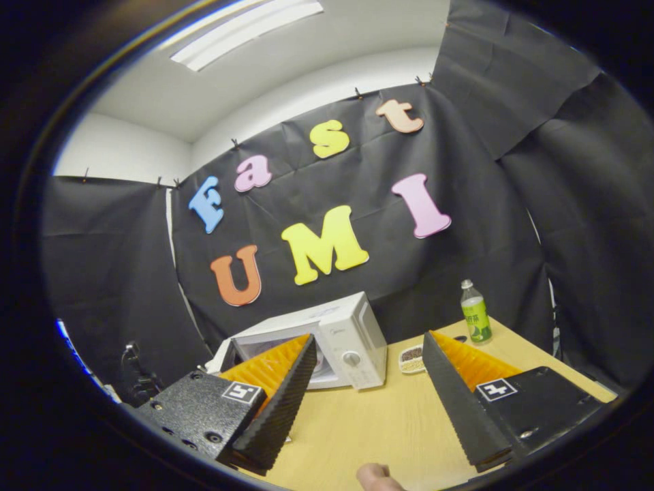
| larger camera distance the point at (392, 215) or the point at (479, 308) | the point at (392, 215) |
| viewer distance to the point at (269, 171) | 41.6 inches |
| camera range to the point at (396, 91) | 34.6 inches |
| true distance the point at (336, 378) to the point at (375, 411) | 6.7 inches |
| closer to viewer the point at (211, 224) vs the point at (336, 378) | the point at (336, 378) |
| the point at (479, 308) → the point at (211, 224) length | 49.5 inches |
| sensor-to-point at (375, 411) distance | 13.4 inches |
